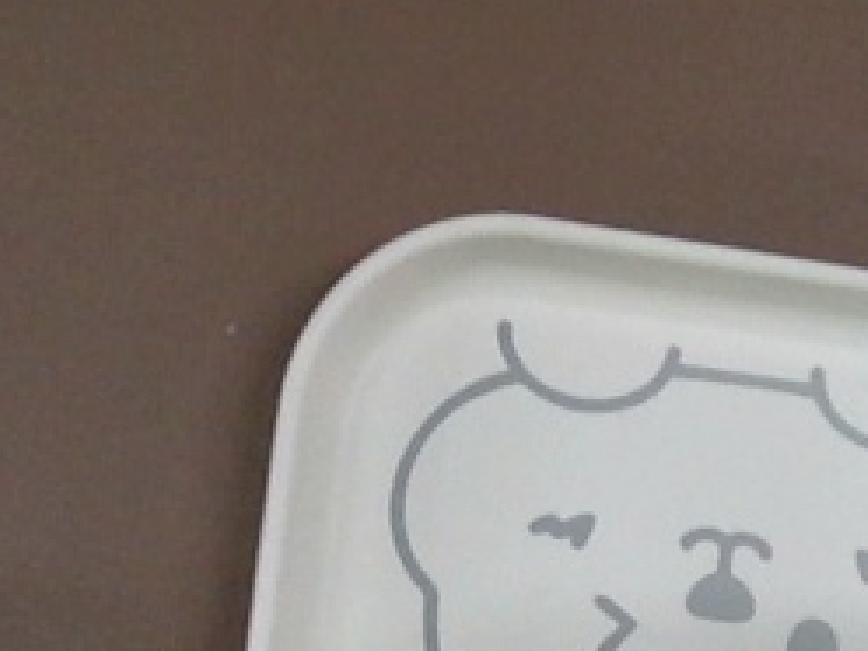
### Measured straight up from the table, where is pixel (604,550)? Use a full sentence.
Relative to the table, the height of pixel (604,550) is 0.0 cm.

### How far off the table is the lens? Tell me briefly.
The lens's height over the table is 21.0 cm.

